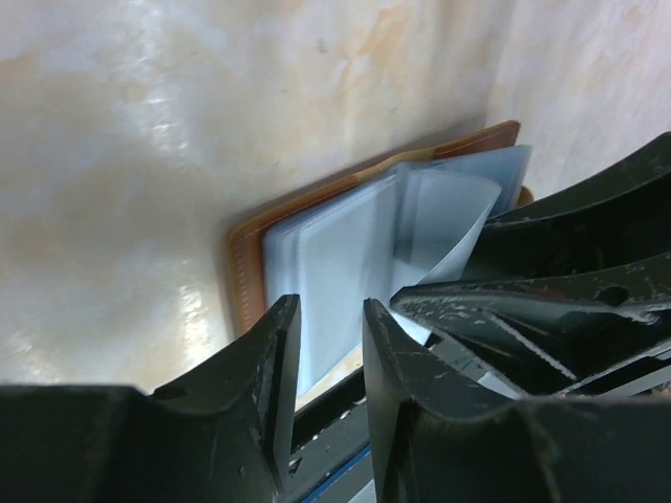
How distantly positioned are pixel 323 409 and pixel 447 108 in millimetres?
184

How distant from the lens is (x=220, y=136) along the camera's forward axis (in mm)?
128

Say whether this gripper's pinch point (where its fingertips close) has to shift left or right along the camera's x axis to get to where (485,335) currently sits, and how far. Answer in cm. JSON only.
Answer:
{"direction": "right", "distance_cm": 6.7}

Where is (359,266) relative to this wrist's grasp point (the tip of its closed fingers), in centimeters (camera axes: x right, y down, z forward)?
(1.2, -1.3, 4.1)

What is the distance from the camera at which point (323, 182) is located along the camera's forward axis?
0.167m

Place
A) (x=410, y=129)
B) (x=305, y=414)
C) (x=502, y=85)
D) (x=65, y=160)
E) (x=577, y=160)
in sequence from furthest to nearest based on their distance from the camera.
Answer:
1. (x=577, y=160)
2. (x=305, y=414)
3. (x=502, y=85)
4. (x=410, y=129)
5. (x=65, y=160)

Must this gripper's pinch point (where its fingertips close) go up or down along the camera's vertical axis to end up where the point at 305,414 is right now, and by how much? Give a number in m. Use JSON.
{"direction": "down", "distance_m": 0.076}

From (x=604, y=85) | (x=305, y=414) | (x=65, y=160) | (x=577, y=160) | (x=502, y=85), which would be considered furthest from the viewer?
(x=577, y=160)

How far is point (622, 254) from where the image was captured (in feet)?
0.632

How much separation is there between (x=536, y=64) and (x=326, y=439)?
24.4 centimetres

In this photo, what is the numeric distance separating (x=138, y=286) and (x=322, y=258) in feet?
0.215

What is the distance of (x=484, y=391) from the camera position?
0.074 metres

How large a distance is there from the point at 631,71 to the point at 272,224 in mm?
338

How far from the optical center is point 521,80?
0.766ft

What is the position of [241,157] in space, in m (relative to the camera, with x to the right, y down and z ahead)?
(-0.028, -0.028, 0.136)

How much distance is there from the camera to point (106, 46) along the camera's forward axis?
9.8 centimetres

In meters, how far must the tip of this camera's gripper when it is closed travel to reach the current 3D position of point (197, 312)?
0.045

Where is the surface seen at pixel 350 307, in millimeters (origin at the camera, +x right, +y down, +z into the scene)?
(6, 24, 199)

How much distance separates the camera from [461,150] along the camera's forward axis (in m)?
0.207

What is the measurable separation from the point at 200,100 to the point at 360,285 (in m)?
0.106

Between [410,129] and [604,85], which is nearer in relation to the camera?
[410,129]

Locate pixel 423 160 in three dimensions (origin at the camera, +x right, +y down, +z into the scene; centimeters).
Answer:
(3.8, -3.9, 19.6)

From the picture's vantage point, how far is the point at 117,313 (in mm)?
132

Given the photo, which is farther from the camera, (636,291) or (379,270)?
(379,270)

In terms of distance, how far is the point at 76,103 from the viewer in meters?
0.099

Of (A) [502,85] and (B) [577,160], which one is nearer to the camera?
(A) [502,85]
